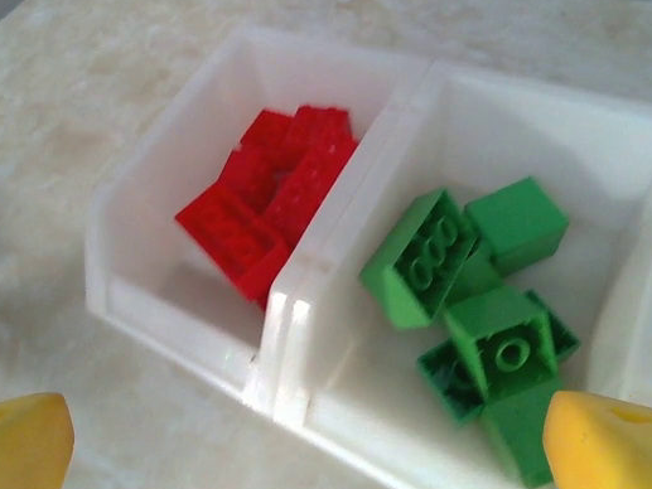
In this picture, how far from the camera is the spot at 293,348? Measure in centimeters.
19.7 cm
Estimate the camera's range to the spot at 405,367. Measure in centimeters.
24.6 cm
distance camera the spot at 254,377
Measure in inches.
8.4 in
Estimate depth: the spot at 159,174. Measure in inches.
10.2 in
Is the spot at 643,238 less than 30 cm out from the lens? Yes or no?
yes
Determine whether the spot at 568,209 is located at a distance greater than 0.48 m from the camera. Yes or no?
no
